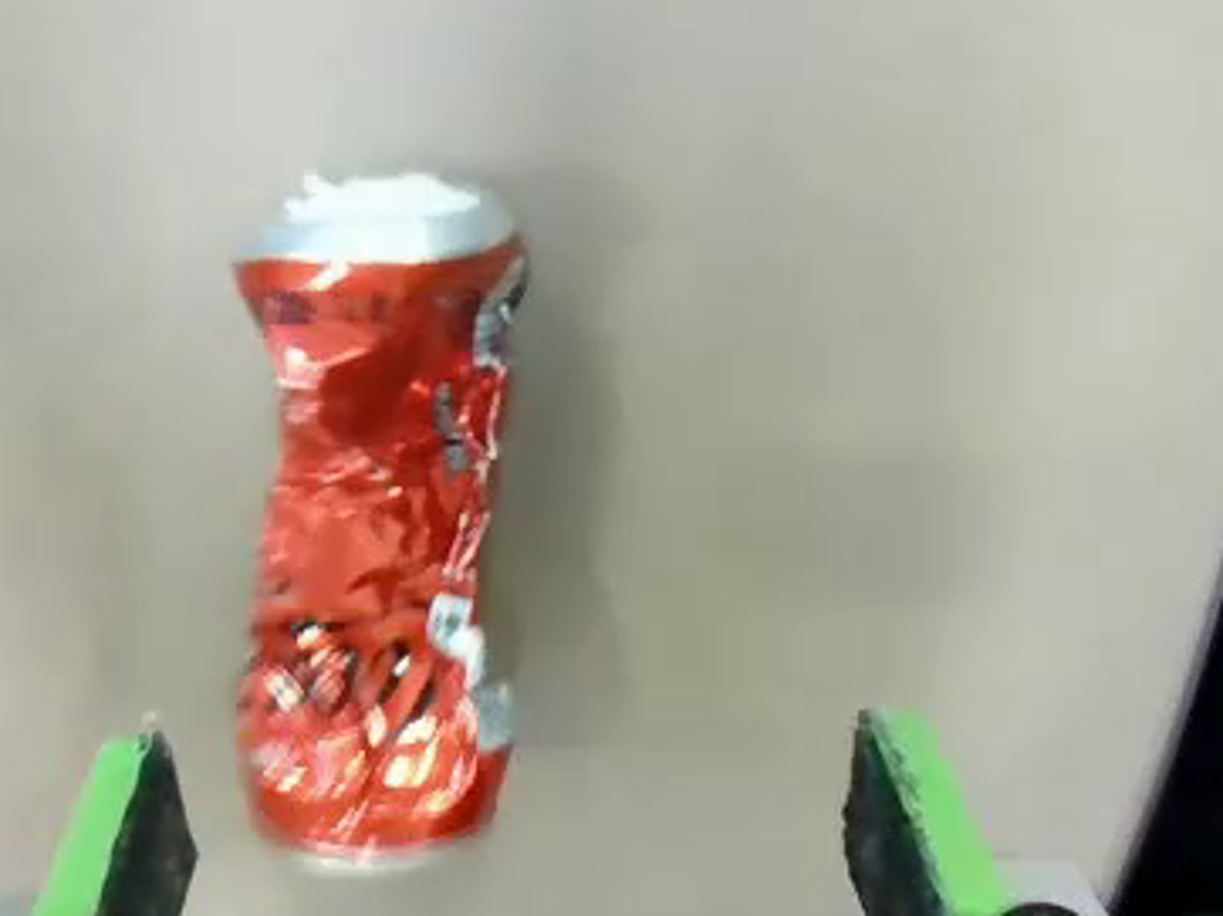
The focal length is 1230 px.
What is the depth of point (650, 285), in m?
0.245
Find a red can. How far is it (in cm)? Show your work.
Pixel: (373, 613)
Edges: (381, 177), (381, 860)
Size in pixels = 860 - 177 = 683 px
Real size ~ 12.3 cm
Depth = focal length * real size / size in pixels = 1230 * 12.3 / 683 = 22.2 cm
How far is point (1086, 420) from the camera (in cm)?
25.6
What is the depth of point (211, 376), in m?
0.245
